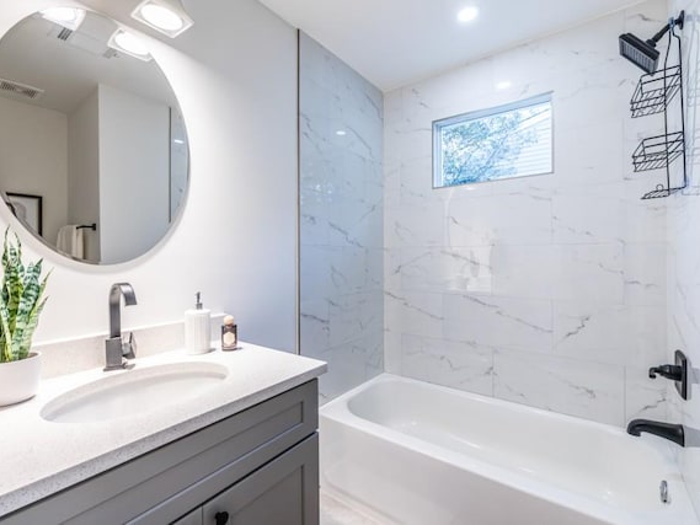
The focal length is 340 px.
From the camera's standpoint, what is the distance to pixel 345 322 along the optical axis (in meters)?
2.31

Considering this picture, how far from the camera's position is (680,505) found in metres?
1.31

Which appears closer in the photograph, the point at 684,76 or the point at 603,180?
the point at 684,76

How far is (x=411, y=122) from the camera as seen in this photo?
260 centimetres

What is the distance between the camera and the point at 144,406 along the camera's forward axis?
112 cm

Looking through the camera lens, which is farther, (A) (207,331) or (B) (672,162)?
(B) (672,162)

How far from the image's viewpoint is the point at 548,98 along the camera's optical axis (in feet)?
6.86

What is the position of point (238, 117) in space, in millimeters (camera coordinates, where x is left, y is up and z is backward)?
(533, 692, -1634)

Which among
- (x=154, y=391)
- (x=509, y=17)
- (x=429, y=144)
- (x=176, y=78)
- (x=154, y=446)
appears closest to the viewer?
(x=154, y=446)

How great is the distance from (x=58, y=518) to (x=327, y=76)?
7.56 feet

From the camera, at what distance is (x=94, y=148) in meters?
1.19

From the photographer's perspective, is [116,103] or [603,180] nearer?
[116,103]

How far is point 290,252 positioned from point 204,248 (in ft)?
1.73

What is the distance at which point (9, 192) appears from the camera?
3.33ft

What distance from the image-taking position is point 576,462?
191 cm

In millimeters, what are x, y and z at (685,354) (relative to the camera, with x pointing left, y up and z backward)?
(-1378, -378, -1395)

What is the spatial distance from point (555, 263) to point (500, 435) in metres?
1.14

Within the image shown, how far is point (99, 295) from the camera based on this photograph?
119cm

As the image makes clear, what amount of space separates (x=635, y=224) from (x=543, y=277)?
1.72 ft

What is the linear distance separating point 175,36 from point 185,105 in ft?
0.80

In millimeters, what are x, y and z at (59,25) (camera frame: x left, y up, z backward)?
(949, 777, -1125)

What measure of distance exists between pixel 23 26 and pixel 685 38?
96.3 inches

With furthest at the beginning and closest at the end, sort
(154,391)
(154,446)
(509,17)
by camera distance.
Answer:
(509,17) → (154,391) → (154,446)
